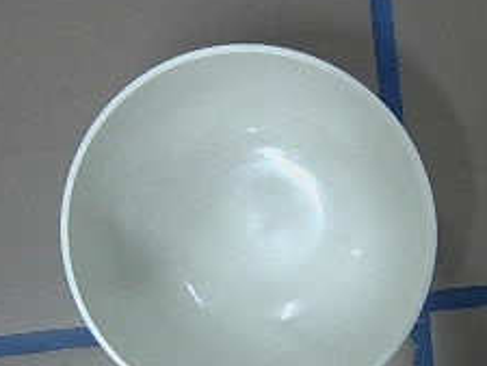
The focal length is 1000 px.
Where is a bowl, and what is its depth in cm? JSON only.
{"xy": [249, 206], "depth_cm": 47.2}
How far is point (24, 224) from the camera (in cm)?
47.4
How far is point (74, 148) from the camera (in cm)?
47.0
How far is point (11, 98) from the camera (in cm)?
46.6
